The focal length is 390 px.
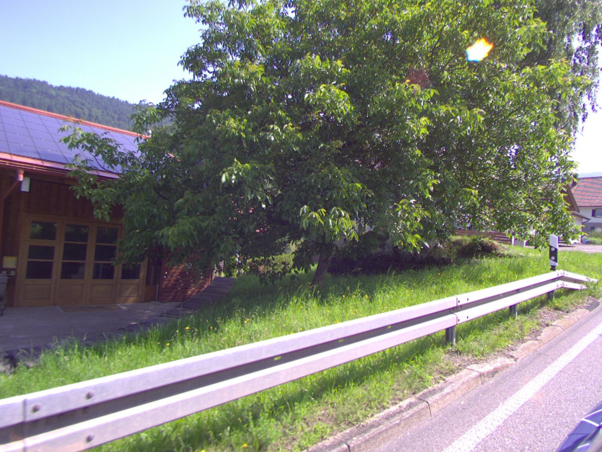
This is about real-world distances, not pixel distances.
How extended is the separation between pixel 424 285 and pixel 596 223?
251 feet

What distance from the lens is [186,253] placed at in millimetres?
9294

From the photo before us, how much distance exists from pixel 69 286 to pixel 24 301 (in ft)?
5.38

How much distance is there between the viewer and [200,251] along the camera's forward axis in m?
9.52

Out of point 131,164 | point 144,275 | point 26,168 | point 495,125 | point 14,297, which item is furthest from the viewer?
point 144,275

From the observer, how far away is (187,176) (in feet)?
31.9

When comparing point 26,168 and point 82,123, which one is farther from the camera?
point 26,168

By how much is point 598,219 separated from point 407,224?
77.4 m

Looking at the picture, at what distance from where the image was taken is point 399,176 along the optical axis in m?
8.33

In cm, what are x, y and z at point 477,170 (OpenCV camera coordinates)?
(545, -164, 1247)

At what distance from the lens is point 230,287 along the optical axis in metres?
16.1

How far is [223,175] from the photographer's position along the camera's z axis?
613 cm

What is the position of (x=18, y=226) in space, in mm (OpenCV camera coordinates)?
(-11004, 34, 14672)

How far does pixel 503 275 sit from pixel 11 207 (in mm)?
16840

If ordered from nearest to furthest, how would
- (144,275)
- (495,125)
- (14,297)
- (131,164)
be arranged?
(131,164), (495,125), (14,297), (144,275)

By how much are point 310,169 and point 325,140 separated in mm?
796

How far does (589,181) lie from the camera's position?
241 ft

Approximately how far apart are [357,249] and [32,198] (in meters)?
13.5

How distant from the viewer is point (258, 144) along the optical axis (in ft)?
24.5

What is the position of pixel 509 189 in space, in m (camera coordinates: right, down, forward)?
(4.78, -0.81, 9.33)

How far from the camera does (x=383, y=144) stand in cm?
950

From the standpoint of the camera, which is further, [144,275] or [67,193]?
[144,275]

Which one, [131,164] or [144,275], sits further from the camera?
[144,275]
